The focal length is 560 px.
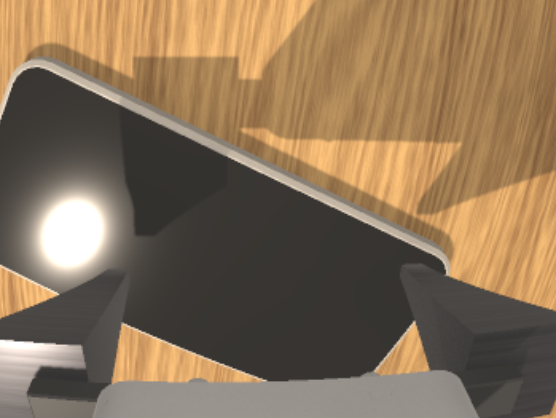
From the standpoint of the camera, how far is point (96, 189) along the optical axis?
0.535 feet

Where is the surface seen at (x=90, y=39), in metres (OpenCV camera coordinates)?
(-0.055, -0.049, 0.151)

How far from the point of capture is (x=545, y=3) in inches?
6.02

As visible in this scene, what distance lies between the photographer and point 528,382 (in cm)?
12.1

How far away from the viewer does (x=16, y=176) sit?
0.160 metres

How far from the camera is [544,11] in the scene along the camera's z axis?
0.505ft

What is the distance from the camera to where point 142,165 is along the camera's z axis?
16.0 cm

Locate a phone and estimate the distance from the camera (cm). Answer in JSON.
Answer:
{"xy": [188, 232], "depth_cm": 17.1}

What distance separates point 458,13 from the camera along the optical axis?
0.503 feet

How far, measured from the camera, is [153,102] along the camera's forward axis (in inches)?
6.33
